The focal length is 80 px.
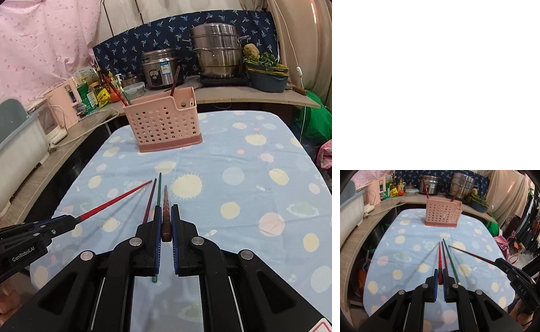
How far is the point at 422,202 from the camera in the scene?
0.533 metres

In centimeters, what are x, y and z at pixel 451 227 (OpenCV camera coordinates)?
(6.4, -13.0, 41.2)

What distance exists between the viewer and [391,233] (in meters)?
0.310

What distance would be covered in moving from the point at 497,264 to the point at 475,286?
136 millimetres

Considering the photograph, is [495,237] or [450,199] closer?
[450,199]

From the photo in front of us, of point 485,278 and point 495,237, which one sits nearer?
point 485,278

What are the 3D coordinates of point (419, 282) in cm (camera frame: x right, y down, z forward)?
(-6.1, 9.4, 21.2)

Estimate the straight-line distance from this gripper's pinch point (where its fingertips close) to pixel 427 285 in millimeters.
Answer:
59

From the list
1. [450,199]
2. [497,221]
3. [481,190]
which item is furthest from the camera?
[497,221]

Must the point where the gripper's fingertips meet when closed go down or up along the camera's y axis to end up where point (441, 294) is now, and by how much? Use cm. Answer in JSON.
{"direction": "down", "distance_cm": 9.4}

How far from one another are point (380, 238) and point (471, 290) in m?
0.674

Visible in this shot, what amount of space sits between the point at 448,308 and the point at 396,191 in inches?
43.51

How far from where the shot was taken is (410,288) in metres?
0.193

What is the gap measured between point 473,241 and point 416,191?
2.456 ft

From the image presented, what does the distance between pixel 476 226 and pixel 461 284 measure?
442mm

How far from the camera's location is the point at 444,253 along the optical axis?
294mm

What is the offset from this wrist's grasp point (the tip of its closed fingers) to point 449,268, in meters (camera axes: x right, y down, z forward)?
(0.031, 0.026, 0.128)

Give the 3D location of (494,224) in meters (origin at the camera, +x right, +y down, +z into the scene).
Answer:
(0.762, -0.377, 0.831)

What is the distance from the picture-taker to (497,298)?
7.89 inches

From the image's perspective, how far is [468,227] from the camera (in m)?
0.455

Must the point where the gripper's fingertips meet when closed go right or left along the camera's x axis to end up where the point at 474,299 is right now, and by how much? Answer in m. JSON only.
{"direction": "right", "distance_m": 0.032}

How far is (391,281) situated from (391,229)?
26.6 cm

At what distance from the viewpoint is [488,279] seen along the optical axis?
0.252 m

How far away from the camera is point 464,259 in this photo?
0.292m

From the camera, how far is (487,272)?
0.887 feet

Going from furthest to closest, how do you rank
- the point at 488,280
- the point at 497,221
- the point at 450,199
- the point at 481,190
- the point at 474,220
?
the point at 497,221 → the point at 481,190 → the point at 474,220 → the point at 450,199 → the point at 488,280

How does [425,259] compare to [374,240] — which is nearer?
[425,259]
